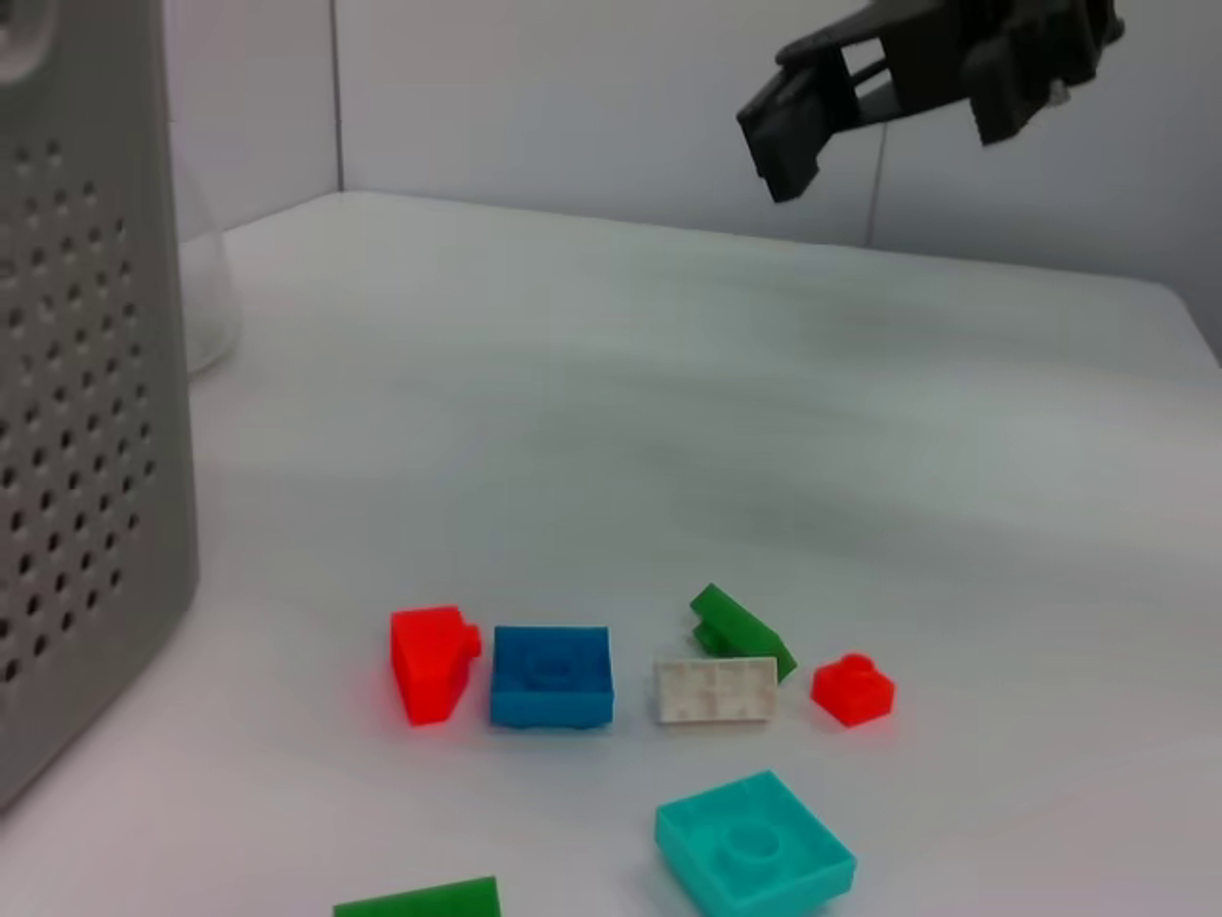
[INFO] the red block near (x=434, y=644) aperture needed: 2.0 cm
[INFO] straight-line distance the green brick near (x=728, y=631) to the red block near (x=434, y=644): 8.2 cm
